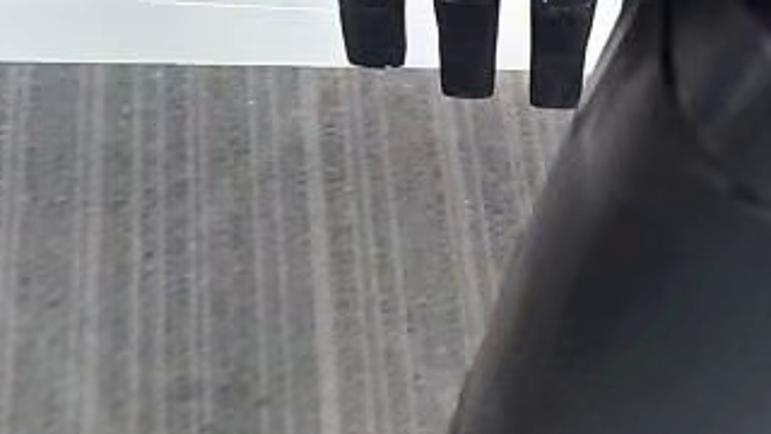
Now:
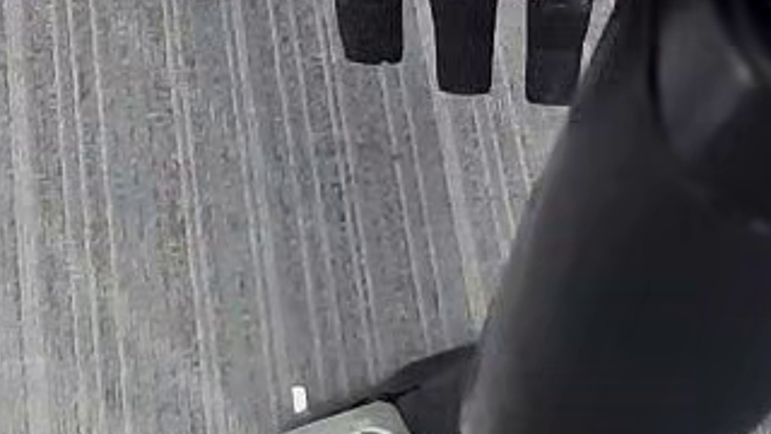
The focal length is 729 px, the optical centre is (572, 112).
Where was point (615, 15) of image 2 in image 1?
on the gripper
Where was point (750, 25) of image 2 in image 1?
on the gripper
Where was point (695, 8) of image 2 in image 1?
on the gripper
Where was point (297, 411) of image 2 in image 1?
out of view
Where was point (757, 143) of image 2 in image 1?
on the gripper
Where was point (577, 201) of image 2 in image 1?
on the gripper
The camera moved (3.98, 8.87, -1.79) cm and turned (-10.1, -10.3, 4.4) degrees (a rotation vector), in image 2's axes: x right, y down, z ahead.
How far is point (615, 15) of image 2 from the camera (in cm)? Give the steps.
Match in image 1: it moves with the camera, so can't triangulate
Estimated depth ≈ 6.0 cm
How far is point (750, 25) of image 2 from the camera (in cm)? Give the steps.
Match in image 1: it moves with the camera, so can't triangulate
Estimated depth ≈ 4.9 cm
